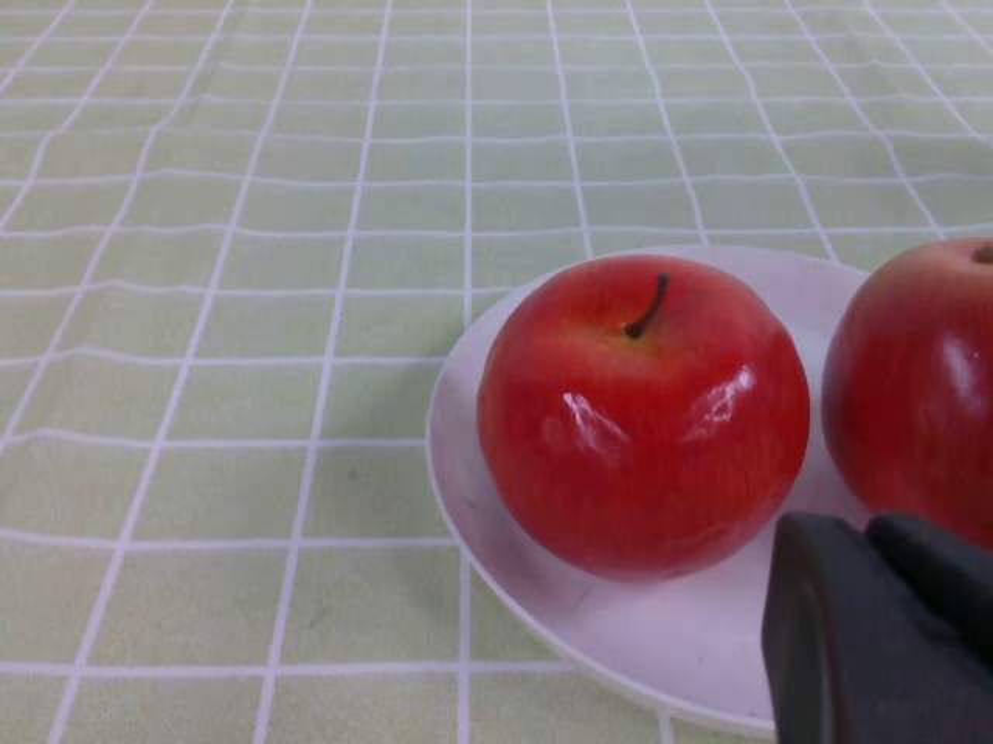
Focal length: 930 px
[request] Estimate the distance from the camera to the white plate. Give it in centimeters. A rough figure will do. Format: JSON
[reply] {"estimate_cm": 24}
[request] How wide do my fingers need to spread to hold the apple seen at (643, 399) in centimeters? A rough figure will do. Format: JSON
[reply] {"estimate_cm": 8}
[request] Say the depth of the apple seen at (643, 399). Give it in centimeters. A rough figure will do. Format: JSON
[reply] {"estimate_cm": 21}
